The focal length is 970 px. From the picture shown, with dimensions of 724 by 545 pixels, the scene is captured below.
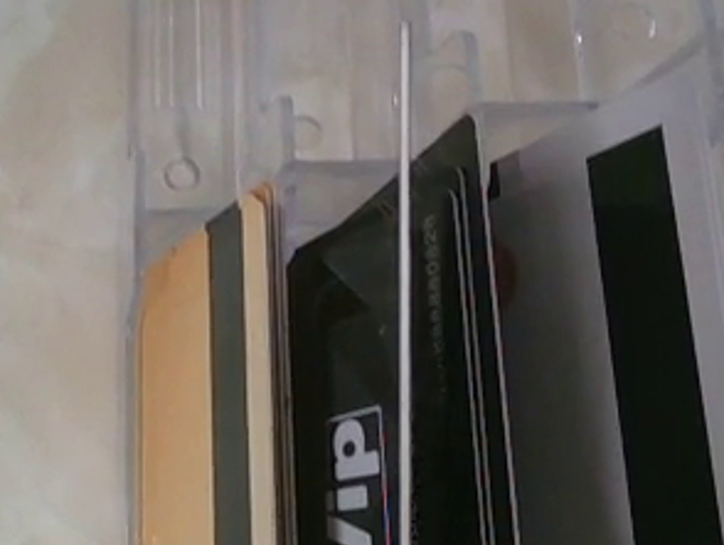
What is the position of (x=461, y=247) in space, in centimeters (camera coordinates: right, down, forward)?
(1.4, -0.3, 13.3)

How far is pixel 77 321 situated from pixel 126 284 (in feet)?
0.040

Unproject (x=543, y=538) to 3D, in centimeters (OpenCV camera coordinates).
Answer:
(2.4, 3.5, 12.6)

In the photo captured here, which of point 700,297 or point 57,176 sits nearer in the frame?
point 700,297

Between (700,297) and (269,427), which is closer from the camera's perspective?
(700,297)

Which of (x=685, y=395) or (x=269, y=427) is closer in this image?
(x=685, y=395)

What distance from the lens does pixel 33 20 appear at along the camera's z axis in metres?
0.211

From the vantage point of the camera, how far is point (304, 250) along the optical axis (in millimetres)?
158

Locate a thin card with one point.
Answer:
(402,316)

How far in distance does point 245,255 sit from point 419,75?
0.288 feet

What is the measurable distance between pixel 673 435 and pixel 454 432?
0.094 ft

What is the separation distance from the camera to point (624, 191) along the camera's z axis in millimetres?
125

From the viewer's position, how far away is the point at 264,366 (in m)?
0.142

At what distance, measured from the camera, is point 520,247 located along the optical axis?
0.138 metres

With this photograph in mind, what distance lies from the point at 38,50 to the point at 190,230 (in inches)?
2.02

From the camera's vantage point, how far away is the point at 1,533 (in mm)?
181

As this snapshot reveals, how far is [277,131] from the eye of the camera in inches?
8.35

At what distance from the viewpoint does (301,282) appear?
159 mm
